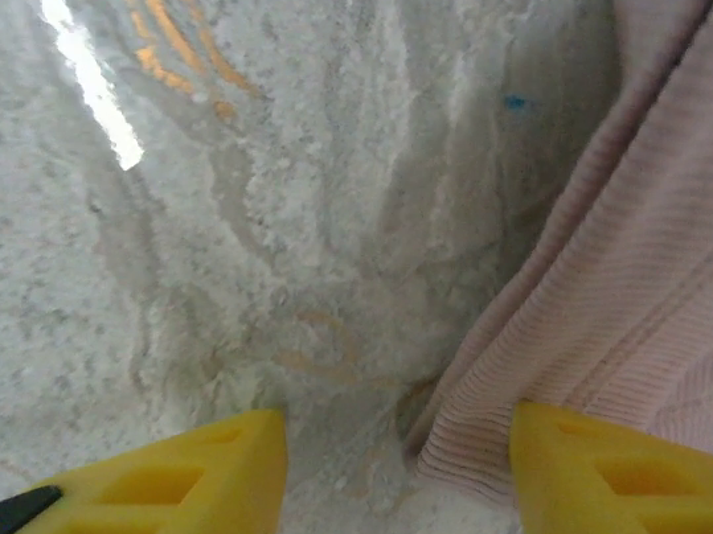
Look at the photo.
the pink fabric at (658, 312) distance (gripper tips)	5.1 centimeters
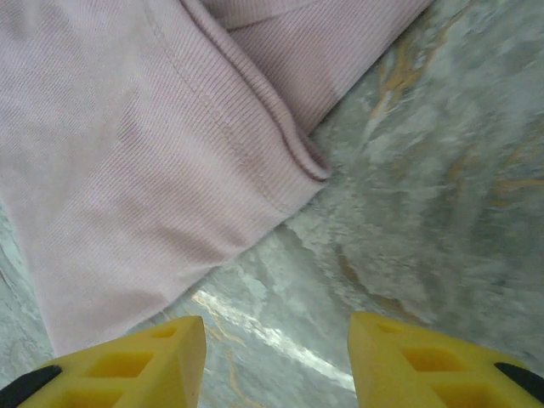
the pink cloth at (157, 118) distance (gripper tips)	9.8 centimeters
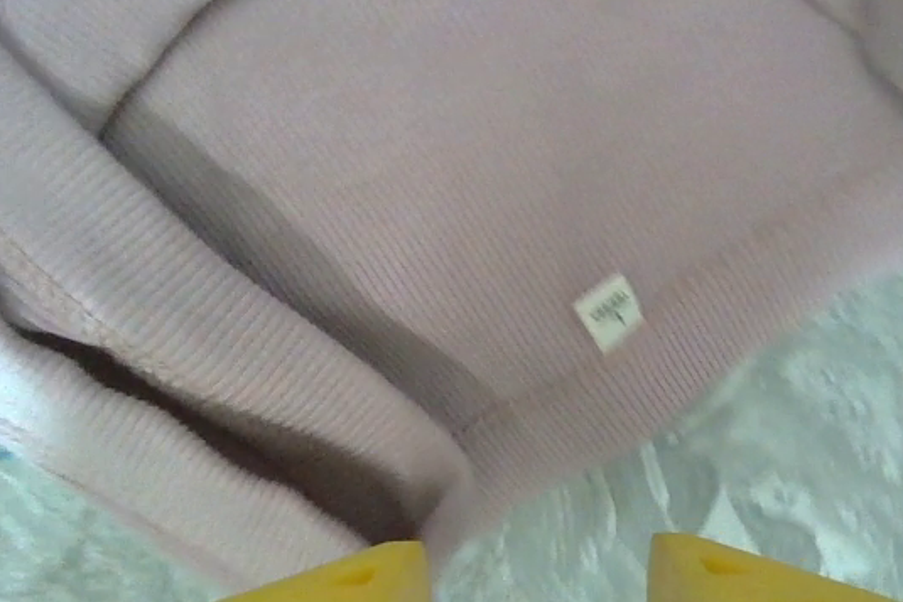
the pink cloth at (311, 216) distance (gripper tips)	7.4 centimeters
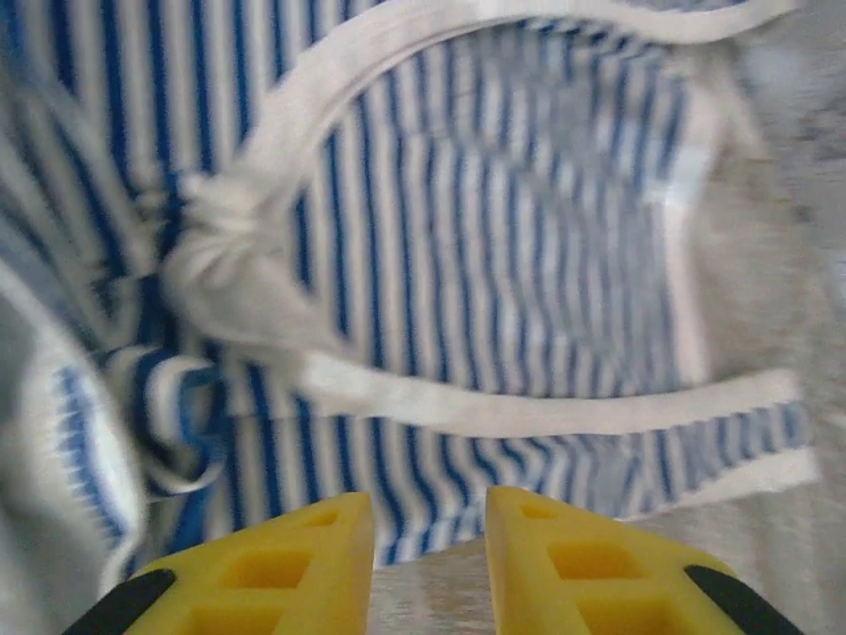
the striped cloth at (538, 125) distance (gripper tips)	13.3 centimeters
